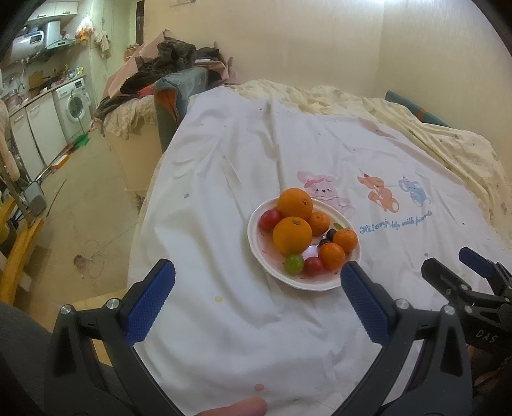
To grasp the green tomato, what opening width is needed, in cm? Answer: 3.1
How far are the green tomato at (294, 264) and the white plate at (256, 243) from each other, in cm? Answer: 6.4
Quick one: depth of the white plate, in cm? Answer: 29.1
